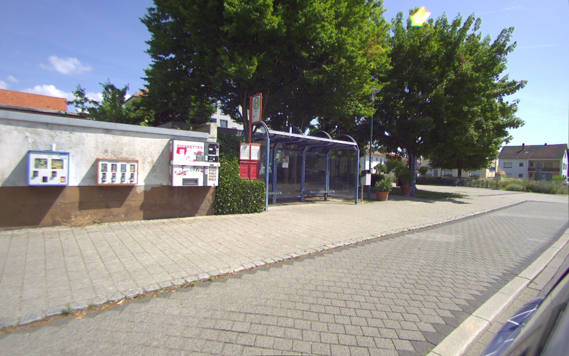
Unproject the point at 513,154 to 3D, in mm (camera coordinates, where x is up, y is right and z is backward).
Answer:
(5143, 60906, -77048)

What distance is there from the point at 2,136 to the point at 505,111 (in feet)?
71.6

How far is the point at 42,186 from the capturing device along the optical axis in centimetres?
536

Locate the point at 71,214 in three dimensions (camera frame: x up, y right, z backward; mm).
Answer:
(-725, -3991, -5611)

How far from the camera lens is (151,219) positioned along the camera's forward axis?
6.48m

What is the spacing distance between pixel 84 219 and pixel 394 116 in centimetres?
1640

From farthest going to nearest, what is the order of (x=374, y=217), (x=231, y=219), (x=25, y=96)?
(x=25, y=96) → (x=374, y=217) → (x=231, y=219)

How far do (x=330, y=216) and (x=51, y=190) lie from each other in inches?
246

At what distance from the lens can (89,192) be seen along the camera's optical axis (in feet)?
19.1

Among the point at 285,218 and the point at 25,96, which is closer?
the point at 285,218

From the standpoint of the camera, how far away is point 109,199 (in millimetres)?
6036

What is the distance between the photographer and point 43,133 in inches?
210

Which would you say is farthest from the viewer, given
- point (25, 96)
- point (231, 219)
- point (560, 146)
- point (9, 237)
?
point (560, 146)

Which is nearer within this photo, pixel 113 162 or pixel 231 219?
pixel 113 162

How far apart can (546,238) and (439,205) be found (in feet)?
15.3

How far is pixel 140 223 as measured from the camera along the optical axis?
20.1 ft

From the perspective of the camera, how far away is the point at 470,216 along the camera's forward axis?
31.6 feet

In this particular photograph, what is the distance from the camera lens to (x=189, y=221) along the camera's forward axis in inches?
257

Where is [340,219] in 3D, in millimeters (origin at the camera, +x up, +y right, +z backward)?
(-1130, 1552, -7678)

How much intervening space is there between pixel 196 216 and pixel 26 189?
126 inches

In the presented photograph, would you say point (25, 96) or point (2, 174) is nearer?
point (2, 174)

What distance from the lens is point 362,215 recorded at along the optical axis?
8602mm

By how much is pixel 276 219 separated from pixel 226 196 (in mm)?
1435
